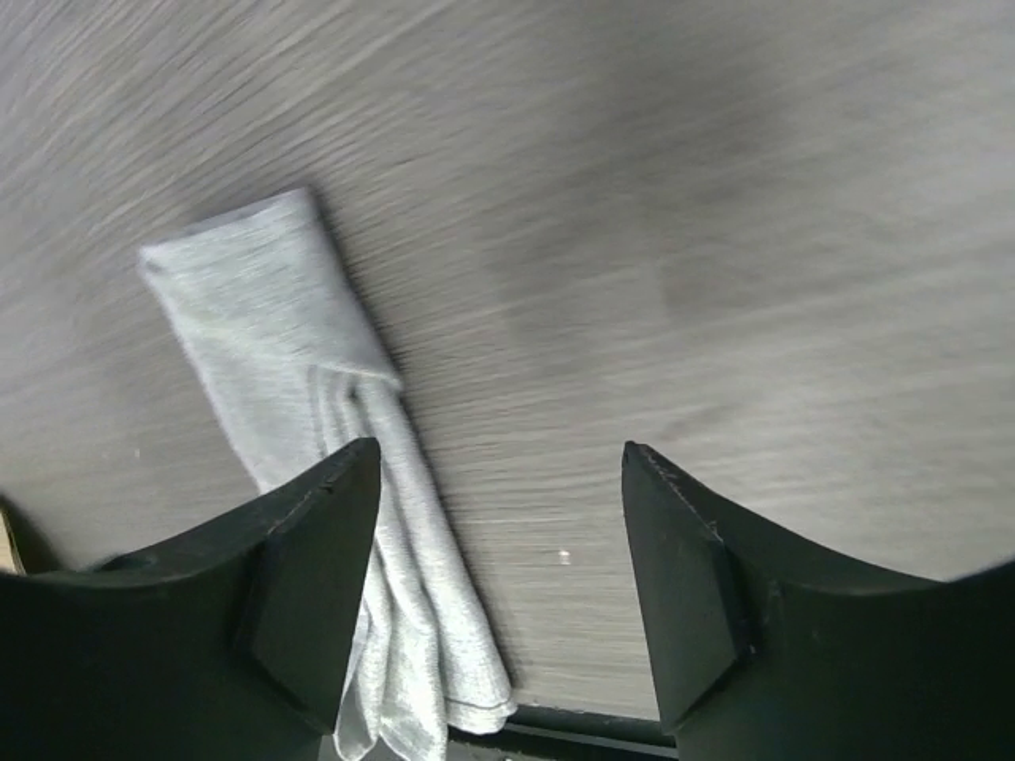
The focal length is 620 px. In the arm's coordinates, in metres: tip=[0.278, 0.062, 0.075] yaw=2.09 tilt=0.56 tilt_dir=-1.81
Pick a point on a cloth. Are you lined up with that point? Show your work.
Cloth: at (265, 316)
Where the gripper would land: (582, 351)
Gap right in the image ≈ -0.104 m
Gap up in the image ≈ 0.005 m
Image right, in the arm's axes = (cos(yaw), sin(yaw)) = (cos(2.09), sin(2.09)) = (-0.496, 0.868)
Image up, in the arm's axes = (-sin(yaw), cos(yaw)) = (-0.868, -0.496)
Move = gap right * image right + gap up * image up = -0.104 * (-0.496, 0.868) + 0.005 * (-0.868, -0.496) = (0.047, -0.093) m
Goal = tip + move = (0.278, 0.062) + (0.047, -0.093) = (0.325, -0.031) m
Length of the move = sqrt(0.047^2 + (-0.093)^2) = 0.104 m
Lined up (within 0.02 m)? 0.104 >= 0.02, so no
